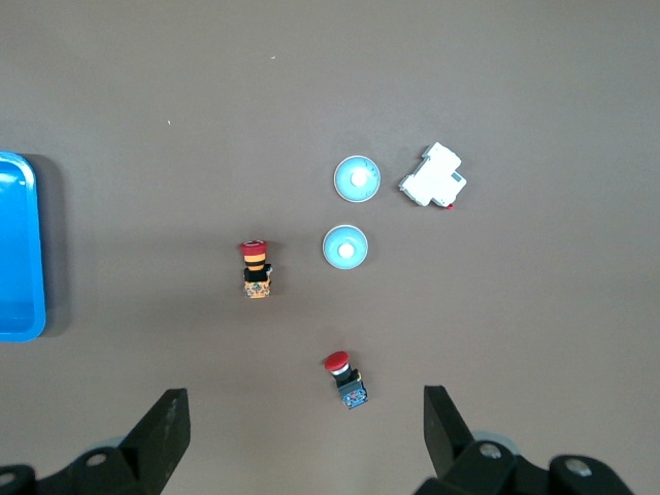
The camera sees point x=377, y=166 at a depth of 55.8 centimetres.
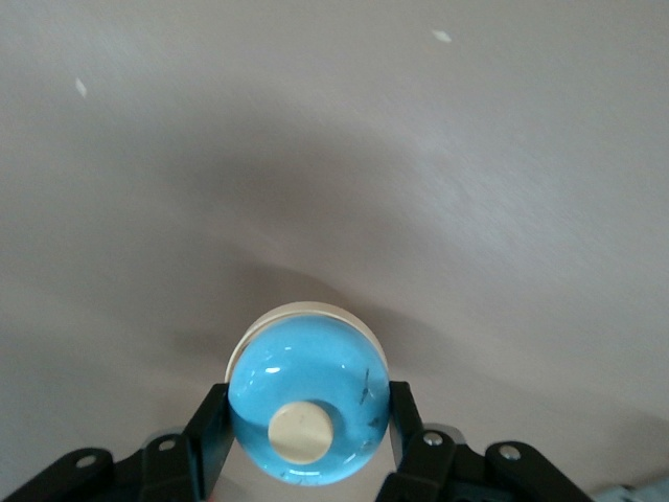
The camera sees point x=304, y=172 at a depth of 18.8 centimetres.
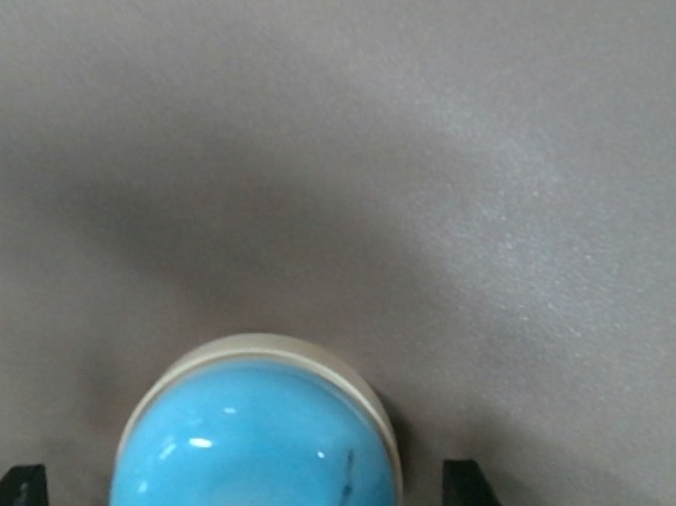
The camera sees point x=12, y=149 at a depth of 14.9 centimetres.
